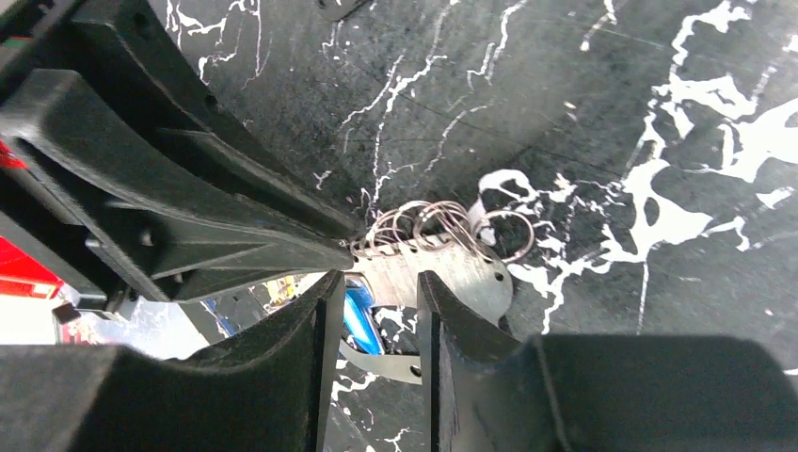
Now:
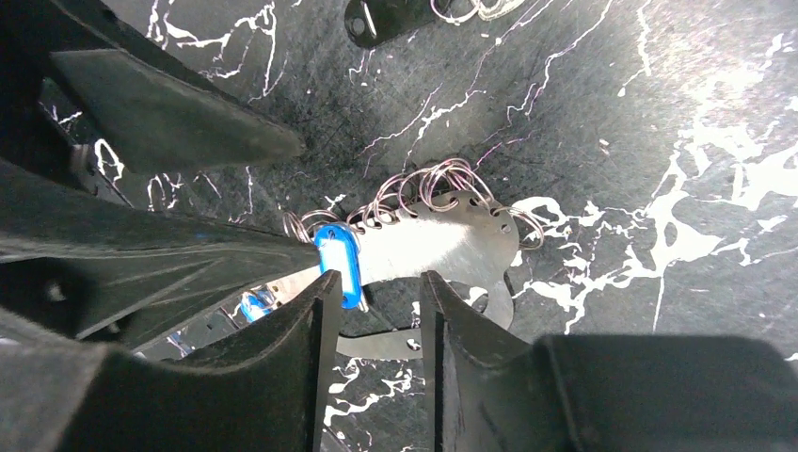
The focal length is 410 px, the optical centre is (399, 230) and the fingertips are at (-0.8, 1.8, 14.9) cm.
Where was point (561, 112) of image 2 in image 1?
[522, 74]
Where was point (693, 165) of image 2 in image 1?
[672, 128]
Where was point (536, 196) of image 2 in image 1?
[504, 169]
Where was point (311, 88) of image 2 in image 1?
[293, 65]
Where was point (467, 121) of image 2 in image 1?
[430, 90]
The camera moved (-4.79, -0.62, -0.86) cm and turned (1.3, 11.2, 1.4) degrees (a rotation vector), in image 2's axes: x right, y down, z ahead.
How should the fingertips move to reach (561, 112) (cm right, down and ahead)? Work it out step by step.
Same point in image 1: (522, 74)
Lens distortion: small
Without the rotation = (522, 74) rotated by (-1.3, -11.2, -1.4) degrees = (434, 88)
Shift in x = 434 - 561 = -127 px
Pixels from centre = 434 - 399 = 35 px
Depth = (focal length * move right - pixels from centre * move ahead) / shift = (410 * (-4.79) - 35 * (-0.86)) / (-127) = (-1963.9 - (-30.1)) / (-127) = -1933.8 / (-127) = 15.2 cm
Right of the camera = (x - centre x) * depth / focal length = (561 - 399) * 15.2 / 410 = 6.0 cm
Down from the camera = (y - centre y) * depth / focal length = (112 - 230) * 15.2 / 410 = -4.4 cm
Offset = (right, down, depth) - fingertips = (6.0, -4.4, 15.2) - (-0.8, 1.8, 14.9) = (6.8, -6.2, 0.3) cm
Between the fingers? no
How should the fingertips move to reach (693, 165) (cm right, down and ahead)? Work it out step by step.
Same point in image 1: (672, 128)
Lens distortion: small
Without the rotation = (672, 128) rotated by (-1.3, -11.2, -1.4) degrees = (565, 142)
Shift in x = 565 - 693 = -128 px
Pixels from centre = 565 - 399 = 166 px
Depth = (focal length * move right - pixels from centre * move ahead) / shift = (410 * (-4.79) - 166 * (-0.86)) / (-128) = (-1963.9 - (-142.76)) / (-128) = -1821.14 / (-128) = 14.2 cm
Right of the camera = (x - centre x) * depth / focal length = (693 - 399) * 14.2 / 410 = 10.2 cm
Down from the camera = (y - centre y) * depth / focal length = (165 - 230) * 14.2 / 410 = -2.3 cm
Offset = (right, down, depth) - fingertips = (10.2, -2.3, 14.2) - (-0.8, 1.8, 14.9) = (11.0, -4.1, -0.7) cm
Between the fingers? no
